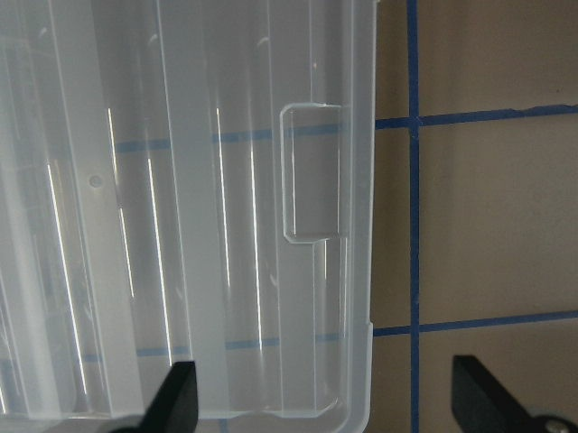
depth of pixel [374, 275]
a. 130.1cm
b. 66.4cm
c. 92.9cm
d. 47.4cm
d. 47.4cm
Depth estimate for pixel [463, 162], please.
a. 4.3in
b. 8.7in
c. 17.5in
c. 17.5in
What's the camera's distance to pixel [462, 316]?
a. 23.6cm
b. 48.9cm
b. 48.9cm
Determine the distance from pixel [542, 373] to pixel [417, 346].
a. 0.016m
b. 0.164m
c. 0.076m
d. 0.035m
b. 0.164m
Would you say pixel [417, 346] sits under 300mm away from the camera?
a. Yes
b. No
b. No
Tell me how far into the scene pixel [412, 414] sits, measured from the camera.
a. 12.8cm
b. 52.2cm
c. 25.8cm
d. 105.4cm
b. 52.2cm
